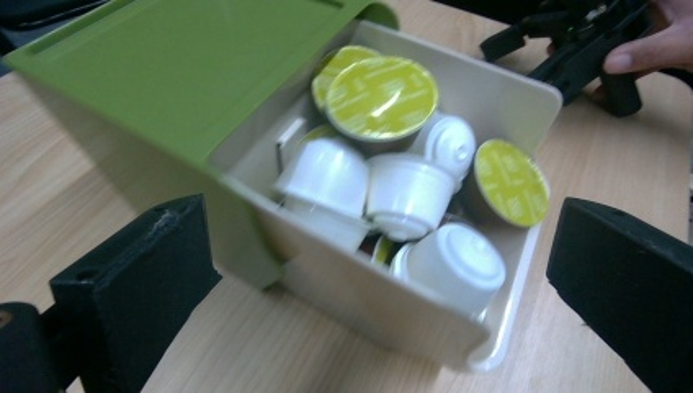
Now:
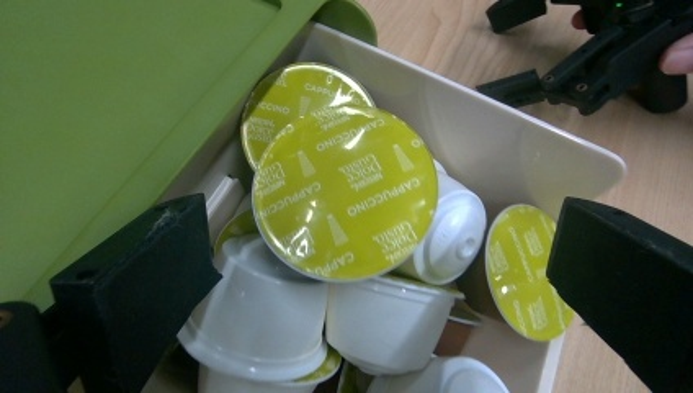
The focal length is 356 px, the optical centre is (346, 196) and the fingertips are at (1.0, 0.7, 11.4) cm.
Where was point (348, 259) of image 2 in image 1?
[385, 129]
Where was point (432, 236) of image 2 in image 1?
[438, 140]
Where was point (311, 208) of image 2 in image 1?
[362, 105]
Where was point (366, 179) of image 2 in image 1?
[395, 89]
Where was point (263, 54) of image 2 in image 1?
[328, 32]
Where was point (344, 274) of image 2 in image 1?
[382, 135]
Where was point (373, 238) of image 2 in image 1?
[399, 118]
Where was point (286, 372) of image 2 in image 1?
[347, 209]
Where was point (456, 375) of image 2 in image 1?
[454, 230]
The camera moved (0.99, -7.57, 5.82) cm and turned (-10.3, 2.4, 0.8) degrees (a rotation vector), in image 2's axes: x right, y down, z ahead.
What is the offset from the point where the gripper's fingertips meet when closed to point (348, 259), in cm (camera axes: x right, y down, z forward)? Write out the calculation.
Match in image 1: (385, 129)
Lens distortion: small
With the camera's turn undone = (385, 129) rotated by (10.3, -2.4, -0.8) degrees = (370, 60)
Parallax in y = 60 - 259 = -199 px
Pixels from centre = 60 - 196 = -136 px
Depth = (focal length · move down - pixels from centre · move ahead) / parallax = (356 · (-7.57) - (-136) · 5.82) / (-199) = (-2694.92 - (-791.52)) / (-199) = -1903.4 / (-199) = 9.6 cm
Right of the camera = (x - centre x) · depth / focal length = (348 - 346) · 9.6 / 356 = 0.1 cm
Down from the camera = (y - centre y) · depth / focal length = (259 - 196) · 9.6 / 356 = 1.7 cm
Offset = (right, down, depth) - fingertips = (0.1, 1.7, 9.6) - (1.0, 0.7, 11.4) = (-0.9, 1.0, -1.8) cm
Between the fingers? yes
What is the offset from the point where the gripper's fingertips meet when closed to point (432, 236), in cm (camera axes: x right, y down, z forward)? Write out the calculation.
Match in image 1: (438, 140)
Lens distortion: small
With the camera's turn undone = (438, 140) rotated by (10.3, -2.4, -0.8) degrees = (425, 71)
Parallax in y = 71 - 236 = -165 px
Pixels from centre = 71 - 196 = -125 px
Depth = (focal length · move down - pixels from centre · move ahead) / parallax = (356 · (-7.57) - (-125) · 5.82) / (-165) = (-2694.92 - (-727.5)) / (-165) = -1967.42 / (-165) = 11.9 cm
Right of the camera = (x - centre x) · depth / focal length = (432 - 346) · 11.9 / 356 = 2.9 cm
Down from the camera = (y - centre y) · depth / focal length = (236 - 196) · 11.9 / 356 = 1.3 cm
Offset = (right, down, depth) - fingertips = (2.9, 1.3, 11.9) - (1.0, 0.7, 11.4) = (1.9, 0.6, 0.5) cm
Between the fingers? yes
